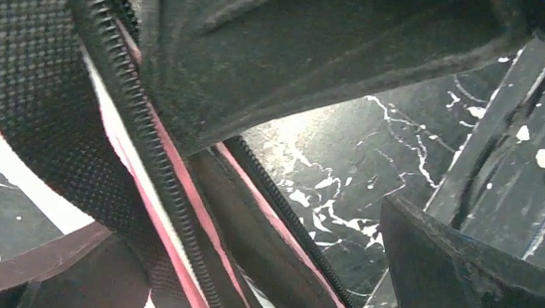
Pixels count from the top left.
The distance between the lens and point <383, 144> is 29.6 cm.
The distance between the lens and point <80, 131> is 8.5 cm.
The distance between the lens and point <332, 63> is 8.1 cm.
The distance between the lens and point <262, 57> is 8.4 cm.
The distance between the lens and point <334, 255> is 30.1 cm.
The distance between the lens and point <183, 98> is 9.2 cm.
